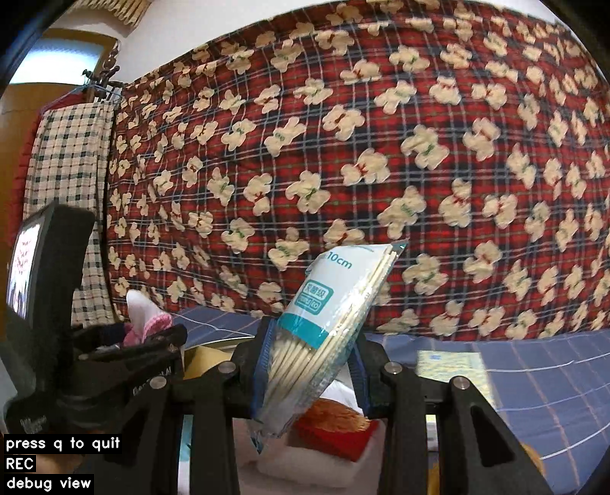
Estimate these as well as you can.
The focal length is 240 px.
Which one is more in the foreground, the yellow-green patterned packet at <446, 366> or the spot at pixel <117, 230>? The yellow-green patterned packet at <446, 366>.
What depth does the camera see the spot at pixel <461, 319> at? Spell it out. Thirty-six centimetres.
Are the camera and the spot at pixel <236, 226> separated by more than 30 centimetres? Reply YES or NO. YES.
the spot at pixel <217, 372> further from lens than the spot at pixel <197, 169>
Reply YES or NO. NO.
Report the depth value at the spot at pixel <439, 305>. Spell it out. Thirty-six centimetres.
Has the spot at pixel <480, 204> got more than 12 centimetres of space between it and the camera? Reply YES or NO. YES.
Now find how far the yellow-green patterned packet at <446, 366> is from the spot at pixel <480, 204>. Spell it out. Twenty-six centimetres.
